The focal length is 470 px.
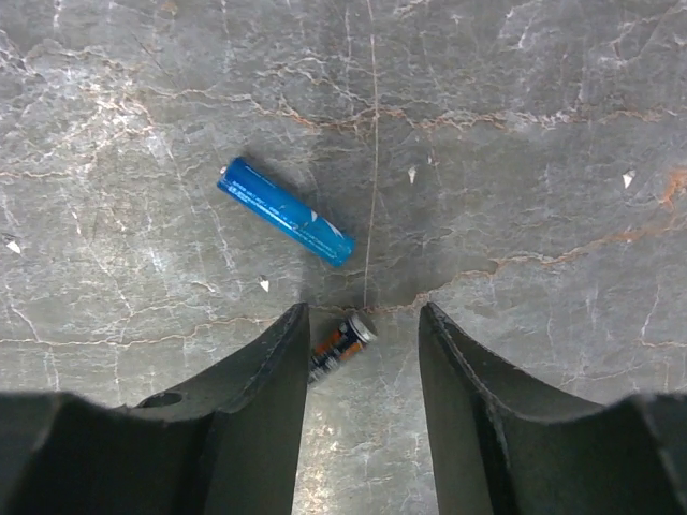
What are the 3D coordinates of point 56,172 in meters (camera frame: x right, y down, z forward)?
(-0.079, -0.024, 0.132)

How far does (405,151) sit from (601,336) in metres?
0.10

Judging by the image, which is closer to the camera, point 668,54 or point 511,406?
point 511,406

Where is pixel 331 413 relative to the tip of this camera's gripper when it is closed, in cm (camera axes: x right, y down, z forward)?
(-1.1, 4.0, 2.1)

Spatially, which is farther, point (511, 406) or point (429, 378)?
point (429, 378)

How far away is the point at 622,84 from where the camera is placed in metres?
0.14

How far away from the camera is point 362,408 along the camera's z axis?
0.558 ft

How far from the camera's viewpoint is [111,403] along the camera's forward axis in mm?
161

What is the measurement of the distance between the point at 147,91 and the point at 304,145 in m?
0.04

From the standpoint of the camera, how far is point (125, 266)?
0.471 feet

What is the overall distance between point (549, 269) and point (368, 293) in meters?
0.06

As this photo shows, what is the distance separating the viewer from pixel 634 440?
0.03 meters

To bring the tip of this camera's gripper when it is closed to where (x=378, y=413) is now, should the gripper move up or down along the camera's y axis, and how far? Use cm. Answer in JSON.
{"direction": "down", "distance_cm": 4.1}

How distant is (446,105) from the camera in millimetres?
134

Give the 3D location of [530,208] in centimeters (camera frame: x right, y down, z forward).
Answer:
(6.1, -1.6, 14.8)

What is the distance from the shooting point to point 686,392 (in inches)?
7.17

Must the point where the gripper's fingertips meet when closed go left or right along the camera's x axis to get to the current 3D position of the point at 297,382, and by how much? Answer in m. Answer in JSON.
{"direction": "left", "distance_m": 0.019}

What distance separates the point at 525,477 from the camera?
5.5 cm

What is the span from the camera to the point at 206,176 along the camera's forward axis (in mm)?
136

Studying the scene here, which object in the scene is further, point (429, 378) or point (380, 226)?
point (380, 226)

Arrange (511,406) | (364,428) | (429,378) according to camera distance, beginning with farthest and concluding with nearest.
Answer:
(364,428) > (429,378) > (511,406)

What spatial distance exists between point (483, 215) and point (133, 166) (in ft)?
0.35

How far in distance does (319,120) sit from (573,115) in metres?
0.08

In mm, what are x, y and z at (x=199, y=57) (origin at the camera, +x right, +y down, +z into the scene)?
(-38, -53, 125)

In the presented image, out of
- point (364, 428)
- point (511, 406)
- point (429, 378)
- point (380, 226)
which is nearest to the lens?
point (511, 406)

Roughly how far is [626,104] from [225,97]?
0.12m

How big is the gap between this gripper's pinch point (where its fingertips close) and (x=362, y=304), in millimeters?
6
